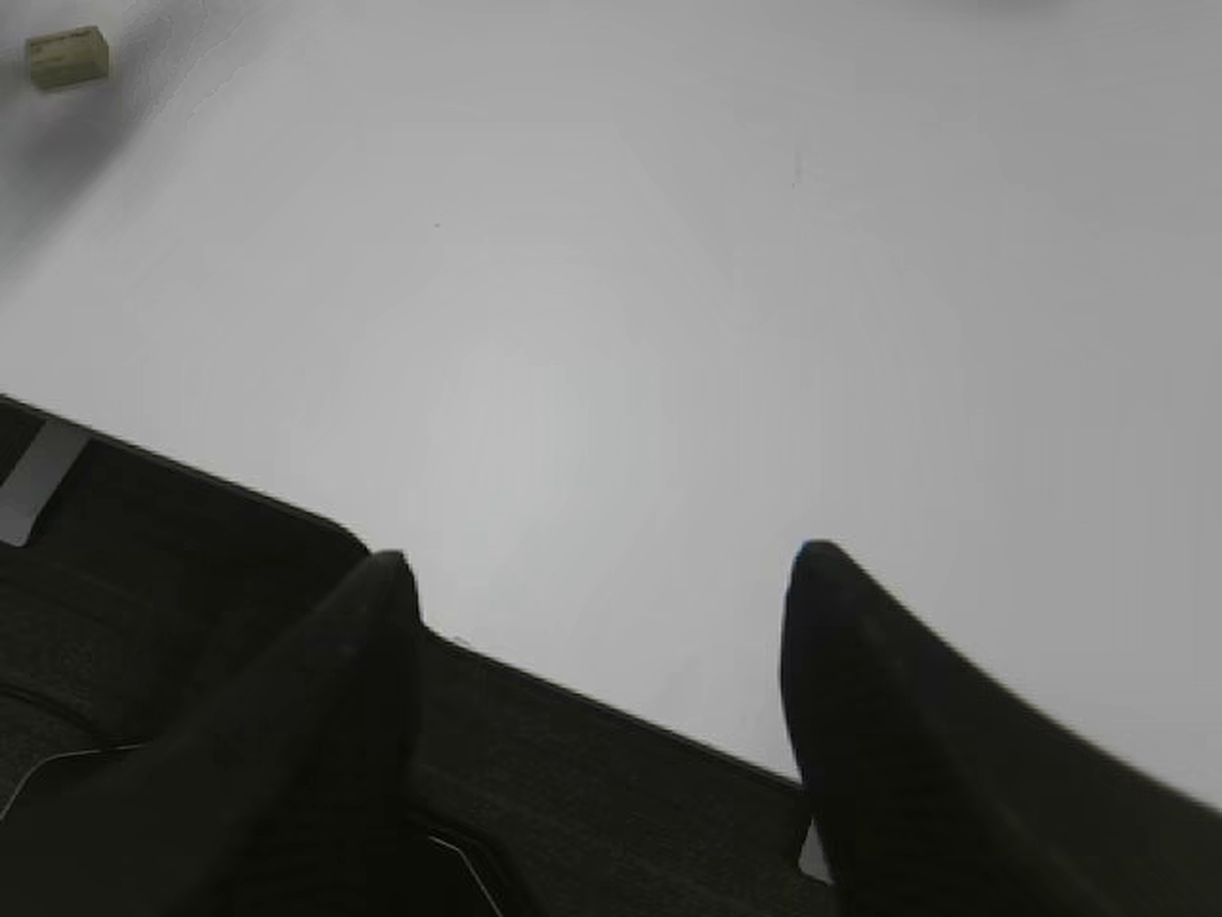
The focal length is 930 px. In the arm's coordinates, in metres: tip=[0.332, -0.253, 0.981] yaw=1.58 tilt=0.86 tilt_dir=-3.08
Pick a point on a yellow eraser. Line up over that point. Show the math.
Yellow eraser: at (65, 58)
Spot straight below the gripper: (650, 828)
Gap right in the picture ~ -0.240 m
Gap up in the picture ~ 0.295 m
Picture right, in the arm's axes = (cos(yaw), sin(yaw)) = (cos(1.58), sin(1.58)) = (-0.009, 1.000)
Picture up, in the arm's axes = (-sin(yaw), cos(yaw)) = (-1.000, -0.009)
Move = gap right * picture right + gap up * picture up = -0.240 * (-0.009, 1.000) + 0.295 * (-1.000, -0.009) = (-0.293, -0.243) m
New position = tip + move = (0.332, -0.253) + (-0.293, -0.243) = (0.039, -0.496) m
Length of the move = sqrt((-0.293)**2 + (-0.243)**2) = 0.381 m
Lined up before the move (within 0.02 m)? 0.381 >= 0.02, so no
